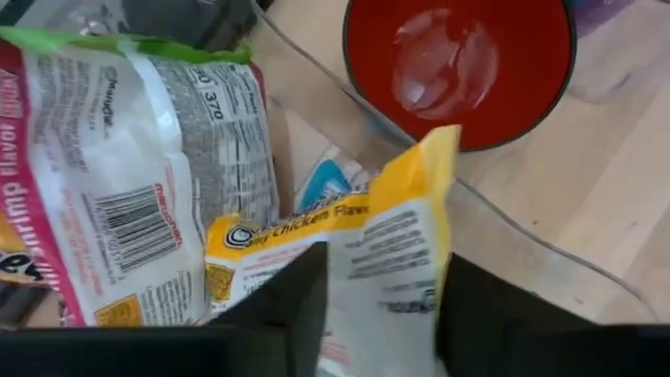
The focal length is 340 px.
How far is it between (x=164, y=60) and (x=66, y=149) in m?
0.049

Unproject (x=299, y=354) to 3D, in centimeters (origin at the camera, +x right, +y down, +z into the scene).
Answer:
(-0.7, 3.2, 6.6)

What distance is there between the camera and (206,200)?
0.145m

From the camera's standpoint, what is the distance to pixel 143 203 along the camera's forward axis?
0.128 meters

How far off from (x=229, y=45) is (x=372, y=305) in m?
0.199

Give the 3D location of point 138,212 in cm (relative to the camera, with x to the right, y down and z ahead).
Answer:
(-7.5, 0.8, 12.7)

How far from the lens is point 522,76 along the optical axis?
0.182 metres

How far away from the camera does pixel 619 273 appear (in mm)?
220

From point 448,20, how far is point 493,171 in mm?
99

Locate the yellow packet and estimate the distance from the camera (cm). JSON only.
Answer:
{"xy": [360, 266], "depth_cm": 9.7}

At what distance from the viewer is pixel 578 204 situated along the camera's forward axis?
0.734 feet

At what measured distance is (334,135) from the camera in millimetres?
229

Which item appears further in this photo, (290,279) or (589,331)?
(290,279)

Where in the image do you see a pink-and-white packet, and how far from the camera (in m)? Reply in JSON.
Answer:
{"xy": [115, 189], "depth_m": 0.122}

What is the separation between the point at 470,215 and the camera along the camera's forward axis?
0.224m

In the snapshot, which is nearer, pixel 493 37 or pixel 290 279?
pixel 290 279

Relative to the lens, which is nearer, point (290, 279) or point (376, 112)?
point (290, 279)

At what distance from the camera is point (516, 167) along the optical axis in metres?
0.226

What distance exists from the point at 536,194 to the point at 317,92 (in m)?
0.162
